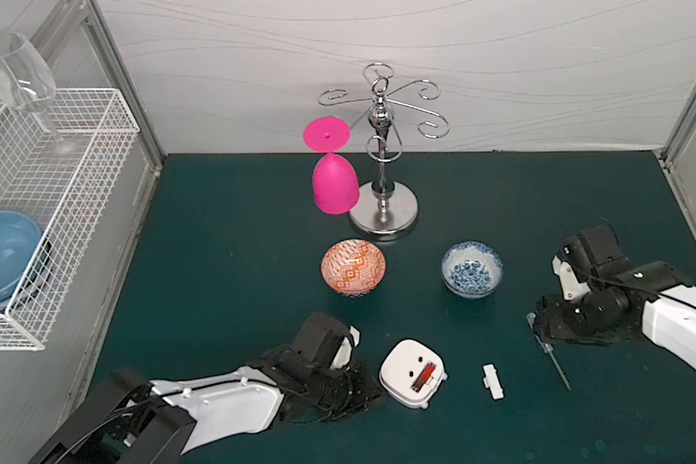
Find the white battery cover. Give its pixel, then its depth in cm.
(491, 382), 90.3 cm
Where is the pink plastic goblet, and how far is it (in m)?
(336, 179), 0.924 m
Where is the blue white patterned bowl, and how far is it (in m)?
(469, 269), 1.024 m
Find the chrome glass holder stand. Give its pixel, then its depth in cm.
(383, 207), 111.0 cm
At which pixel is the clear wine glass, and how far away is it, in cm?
(24, 84), 70.3 cm
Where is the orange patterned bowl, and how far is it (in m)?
(355, 266), 1.023 m
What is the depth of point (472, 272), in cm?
102.4
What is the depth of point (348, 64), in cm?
107.8
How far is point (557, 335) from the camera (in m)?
0.76
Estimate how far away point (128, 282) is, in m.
1.03
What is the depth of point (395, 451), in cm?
83.1
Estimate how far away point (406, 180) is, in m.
1.17
